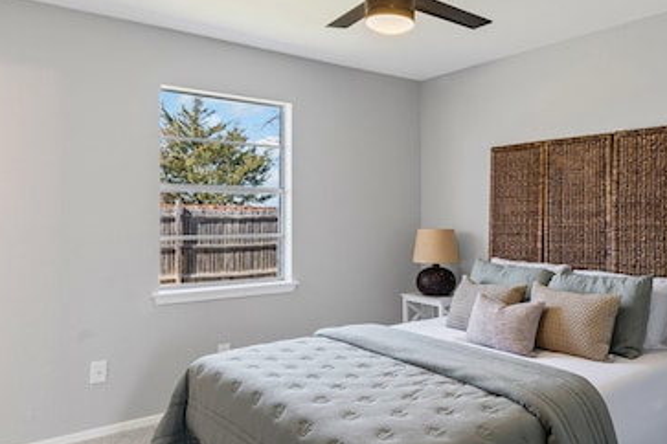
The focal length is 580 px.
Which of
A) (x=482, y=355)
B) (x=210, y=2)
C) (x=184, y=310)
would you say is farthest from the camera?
(x=184, y=310)

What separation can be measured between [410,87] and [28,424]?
359 centimetres

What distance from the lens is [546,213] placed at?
3.84m

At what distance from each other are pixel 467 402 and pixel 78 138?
109 inches

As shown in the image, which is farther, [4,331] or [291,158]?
[291,158]

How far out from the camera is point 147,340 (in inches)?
155

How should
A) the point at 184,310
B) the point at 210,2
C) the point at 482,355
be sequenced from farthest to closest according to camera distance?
the point at 184,310 > the point at 210,2 > the point at 482,355

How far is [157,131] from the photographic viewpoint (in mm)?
3933

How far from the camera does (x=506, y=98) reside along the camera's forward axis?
4.18 meters

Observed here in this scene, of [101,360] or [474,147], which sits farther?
[474,147]

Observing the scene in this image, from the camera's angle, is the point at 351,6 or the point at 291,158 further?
the point at 291,158

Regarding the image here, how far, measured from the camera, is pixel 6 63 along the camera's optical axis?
3.50 m

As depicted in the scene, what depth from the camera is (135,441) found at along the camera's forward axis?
3.68 meters

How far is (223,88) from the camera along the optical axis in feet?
13.7

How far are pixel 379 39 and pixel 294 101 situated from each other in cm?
90

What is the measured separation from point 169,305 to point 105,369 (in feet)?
1.67

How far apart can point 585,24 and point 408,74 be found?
1696 millimetres

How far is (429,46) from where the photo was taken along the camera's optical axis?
3.99m

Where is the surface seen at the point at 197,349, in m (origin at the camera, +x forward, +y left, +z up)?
(4.10, 0.87, -0.84)

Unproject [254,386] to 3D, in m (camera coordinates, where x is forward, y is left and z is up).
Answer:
(2.56, 0.31, -0.69)

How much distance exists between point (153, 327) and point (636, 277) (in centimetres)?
296

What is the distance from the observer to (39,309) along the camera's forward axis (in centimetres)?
360

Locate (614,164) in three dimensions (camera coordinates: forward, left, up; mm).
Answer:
(3403, -1765, 362)
